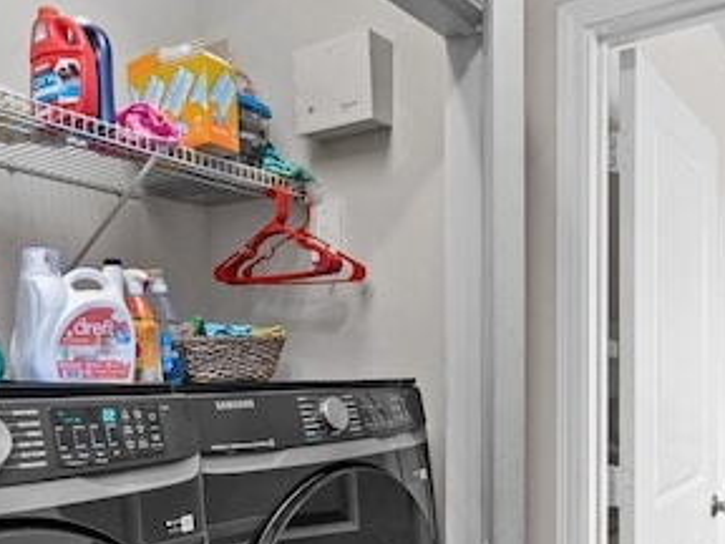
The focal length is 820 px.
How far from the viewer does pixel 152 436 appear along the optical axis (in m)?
0.90

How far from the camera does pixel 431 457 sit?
1.53 meters

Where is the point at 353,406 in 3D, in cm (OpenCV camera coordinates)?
(-1, 21, 126)

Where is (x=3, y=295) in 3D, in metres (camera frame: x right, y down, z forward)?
(-0.67, 0.05, 1.50)

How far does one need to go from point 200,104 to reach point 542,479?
980mm

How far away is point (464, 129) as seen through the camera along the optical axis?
1198 mm

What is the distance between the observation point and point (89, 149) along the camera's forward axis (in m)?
1.40

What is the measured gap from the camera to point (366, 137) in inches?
67.2

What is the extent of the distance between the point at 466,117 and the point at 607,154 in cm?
75

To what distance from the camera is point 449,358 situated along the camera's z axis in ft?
4.78

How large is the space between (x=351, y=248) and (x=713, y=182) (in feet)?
4.95

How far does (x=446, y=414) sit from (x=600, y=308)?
1.38 ft

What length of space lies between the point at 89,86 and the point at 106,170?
285 mm

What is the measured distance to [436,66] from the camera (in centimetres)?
164

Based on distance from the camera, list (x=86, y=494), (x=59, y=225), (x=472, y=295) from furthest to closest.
(x=59, y=225), (x=472, y=295), (x=86, y=494)

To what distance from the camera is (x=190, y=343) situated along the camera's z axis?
1.40 meters

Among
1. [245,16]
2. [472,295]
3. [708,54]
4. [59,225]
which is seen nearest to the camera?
[472,295]

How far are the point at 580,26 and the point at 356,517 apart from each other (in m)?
1.07

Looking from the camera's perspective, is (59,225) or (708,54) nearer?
(59,225)

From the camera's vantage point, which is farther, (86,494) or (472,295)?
(472,295)

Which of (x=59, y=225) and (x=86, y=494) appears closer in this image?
(x=86, y=494)

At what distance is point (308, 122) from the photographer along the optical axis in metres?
1.70

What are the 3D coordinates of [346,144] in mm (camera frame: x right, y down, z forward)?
(-36, -257, 1733)
